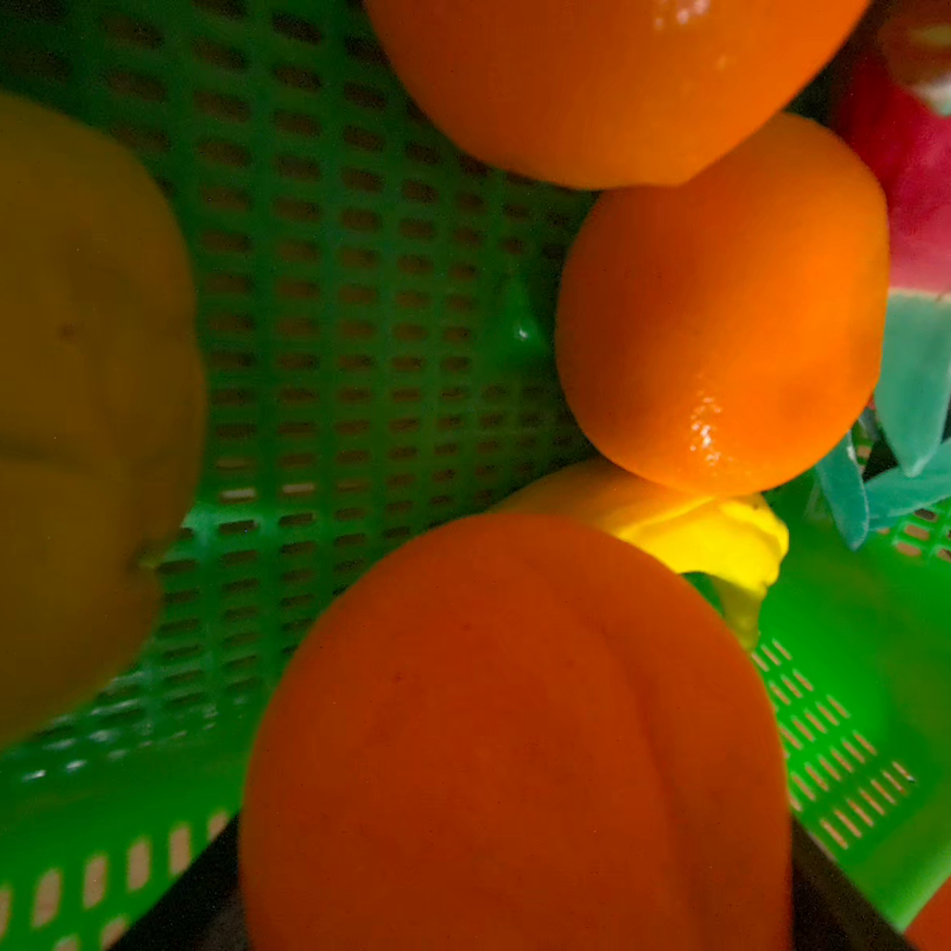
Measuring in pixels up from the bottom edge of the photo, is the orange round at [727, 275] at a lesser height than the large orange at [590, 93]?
yes

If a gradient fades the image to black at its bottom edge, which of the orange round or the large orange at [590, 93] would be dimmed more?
the orange round

